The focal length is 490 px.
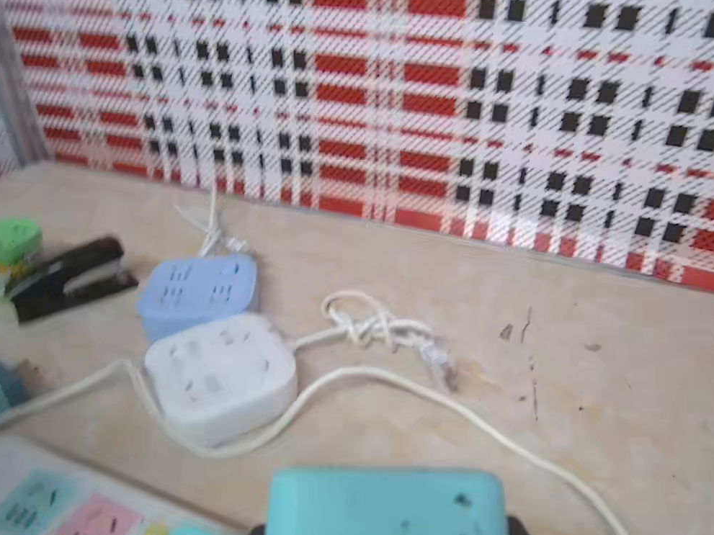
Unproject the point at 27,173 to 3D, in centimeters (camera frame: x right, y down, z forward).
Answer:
(-49.0, -13.0, 74.2)

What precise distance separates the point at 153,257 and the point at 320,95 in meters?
0.283

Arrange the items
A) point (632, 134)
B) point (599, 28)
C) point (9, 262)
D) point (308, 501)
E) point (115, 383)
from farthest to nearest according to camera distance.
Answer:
point (632, 134), point (599, 28), point (9, 262), point (115, 383), point (308, 501)

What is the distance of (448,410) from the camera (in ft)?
1.207

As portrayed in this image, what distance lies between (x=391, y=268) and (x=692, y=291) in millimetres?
323

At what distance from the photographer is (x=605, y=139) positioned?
54.1 centimetres

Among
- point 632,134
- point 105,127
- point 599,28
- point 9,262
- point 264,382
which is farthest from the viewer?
point 105,127

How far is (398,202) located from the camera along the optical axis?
675 mm

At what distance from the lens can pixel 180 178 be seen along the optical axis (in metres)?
0.781

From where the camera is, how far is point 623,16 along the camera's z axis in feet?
1.581

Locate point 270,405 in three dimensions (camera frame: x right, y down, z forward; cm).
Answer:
(-6.1, 9.2, 34.5)

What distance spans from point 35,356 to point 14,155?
54.4cm

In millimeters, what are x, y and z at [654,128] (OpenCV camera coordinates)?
(323, -140, 517)

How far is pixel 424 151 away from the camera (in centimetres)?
62.7

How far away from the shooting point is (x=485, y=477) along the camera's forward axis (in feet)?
0.263

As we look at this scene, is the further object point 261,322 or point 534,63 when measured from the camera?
point 534,63

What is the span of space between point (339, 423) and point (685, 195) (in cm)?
45.9

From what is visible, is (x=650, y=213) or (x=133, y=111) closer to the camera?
(x=650, y=213)

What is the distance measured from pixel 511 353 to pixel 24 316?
43.8 centimetres

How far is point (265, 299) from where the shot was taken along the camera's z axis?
1.594 feet

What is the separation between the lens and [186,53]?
673 mm

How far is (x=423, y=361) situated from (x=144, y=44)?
575 millimetres
